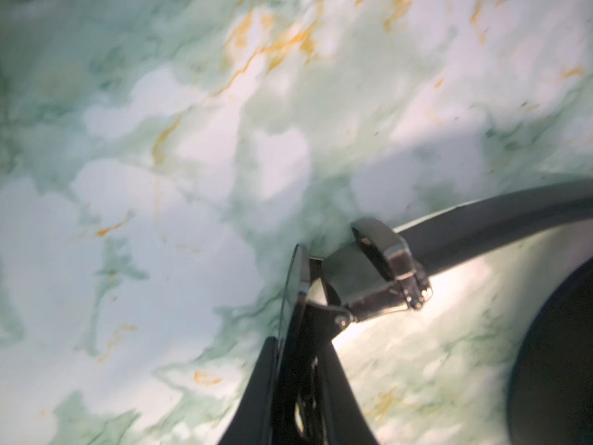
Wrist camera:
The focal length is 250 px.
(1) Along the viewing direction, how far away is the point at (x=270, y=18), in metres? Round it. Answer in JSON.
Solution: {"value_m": 0.08}
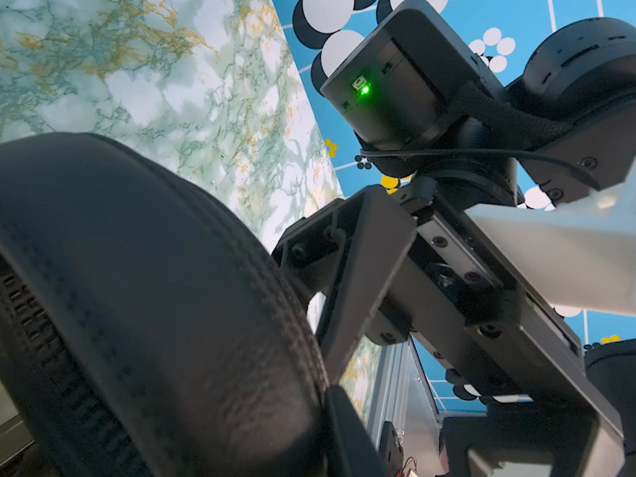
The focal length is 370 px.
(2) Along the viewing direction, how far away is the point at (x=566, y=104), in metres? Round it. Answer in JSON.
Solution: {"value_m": 0.19}
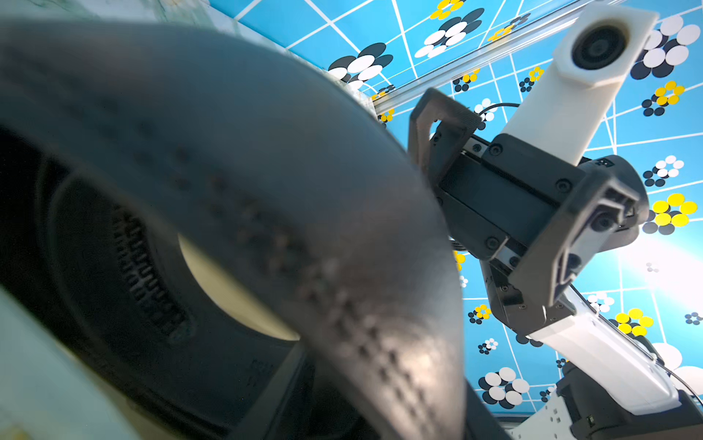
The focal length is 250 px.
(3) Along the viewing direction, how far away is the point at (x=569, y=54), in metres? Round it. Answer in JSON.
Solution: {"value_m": 0.15}
